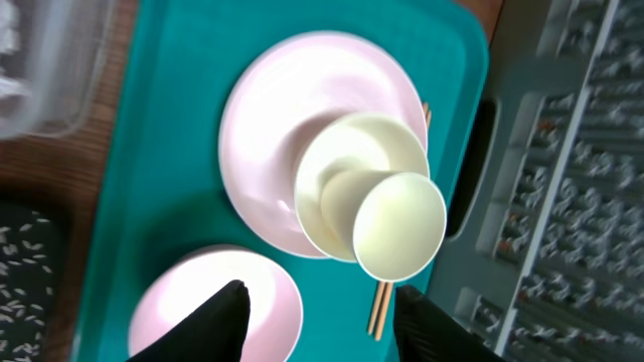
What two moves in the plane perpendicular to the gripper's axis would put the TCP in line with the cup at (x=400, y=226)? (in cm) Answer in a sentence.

Move the gripper 6.2 centimeters to the right and 7.3 centimeters down.

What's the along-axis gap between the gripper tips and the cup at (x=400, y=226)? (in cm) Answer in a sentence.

The gripper's remaining advance to be level with the cup at (x=400, y=226) is 14.5 centimeters.

